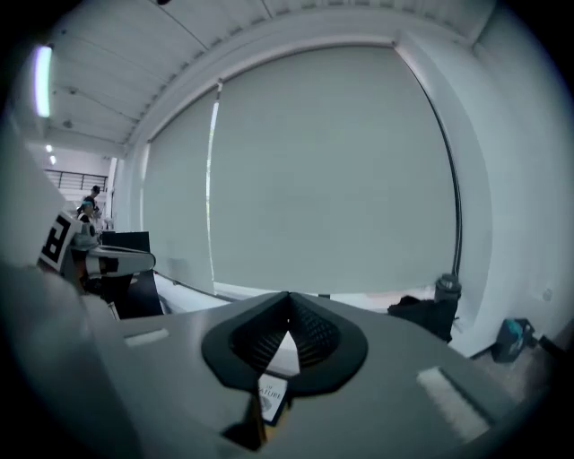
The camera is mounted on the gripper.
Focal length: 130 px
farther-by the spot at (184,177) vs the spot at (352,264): 41.6 centimetres
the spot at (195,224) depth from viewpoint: 115.7 centimetres
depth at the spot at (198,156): 113.2 centimetres
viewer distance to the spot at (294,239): 88.9 centimetres
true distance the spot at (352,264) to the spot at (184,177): 174.8 centimetres
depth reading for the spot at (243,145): 97.5 centimetres
